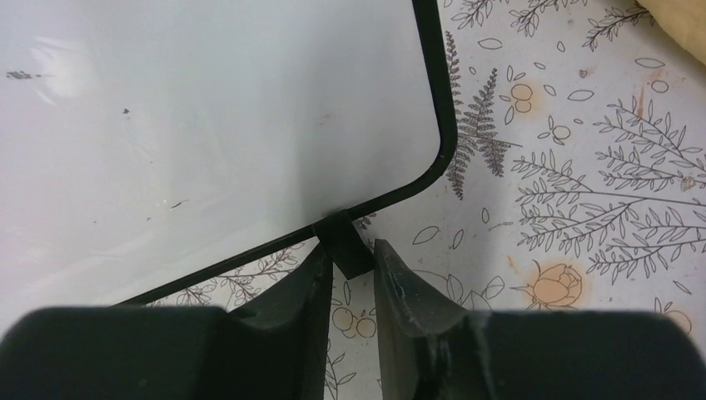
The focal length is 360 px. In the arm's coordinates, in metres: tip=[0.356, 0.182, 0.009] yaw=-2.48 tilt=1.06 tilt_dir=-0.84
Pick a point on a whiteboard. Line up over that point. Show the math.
Whiteboard: at (211, 120)
Where the gripper would land: (354, 248)
Error right in the picture ~ -0.069 m
Error up in the picture ~ 0.061 m
Picture right, in the arm's axes = (cos(yaw), sin(yaw)) = (cos(-2.48), sin(-2.48)) = (-0.789, -0.614)
Picture up, in the arm's axes = (-sin(yaw), cos(yaw)) = (0.614, -0.789)
Move = error right * picture right + error up * picture up = -0.069 * (-0.789, -0.614) + 0.061 * (0.614, -0.789) = (0.092, -0.006) m
Target = tip + move = (0.356, 0.182) + (0.092, -0.006) = (0.448, 0.176) m
Length of the move = sqrt(0.092**2 + (-0.006)**2) = 0.092 m
Lined up before moving (within 0.02 m)? 0.092 >= 0.02, so no
